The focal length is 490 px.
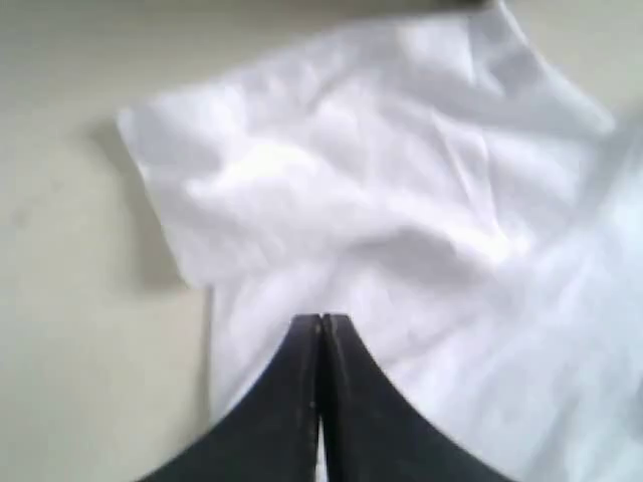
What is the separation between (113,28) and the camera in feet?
0.762

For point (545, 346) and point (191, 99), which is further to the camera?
point (191, 99)

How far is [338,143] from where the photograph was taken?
0.211 m

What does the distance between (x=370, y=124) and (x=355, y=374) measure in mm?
142

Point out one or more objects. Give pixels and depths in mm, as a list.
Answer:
- T-shirt [382, 181]: 206 mm

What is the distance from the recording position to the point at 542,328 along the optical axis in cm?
19.0

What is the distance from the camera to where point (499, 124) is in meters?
0.205

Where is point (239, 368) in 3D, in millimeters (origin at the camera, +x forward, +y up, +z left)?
(198, -60, 32)

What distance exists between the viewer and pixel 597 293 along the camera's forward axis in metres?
0.190

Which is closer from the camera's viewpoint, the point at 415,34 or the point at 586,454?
the point at 586,454

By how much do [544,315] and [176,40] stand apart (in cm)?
19.6

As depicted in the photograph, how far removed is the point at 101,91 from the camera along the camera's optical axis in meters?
0.227

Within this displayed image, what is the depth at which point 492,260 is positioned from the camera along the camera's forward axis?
0.196 meters

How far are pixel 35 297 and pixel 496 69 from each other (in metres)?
0.218

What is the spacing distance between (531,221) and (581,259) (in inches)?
0.90

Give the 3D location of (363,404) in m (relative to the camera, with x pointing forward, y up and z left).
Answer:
(0.078, -0.029, -0.007)

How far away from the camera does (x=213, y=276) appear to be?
0.206 m
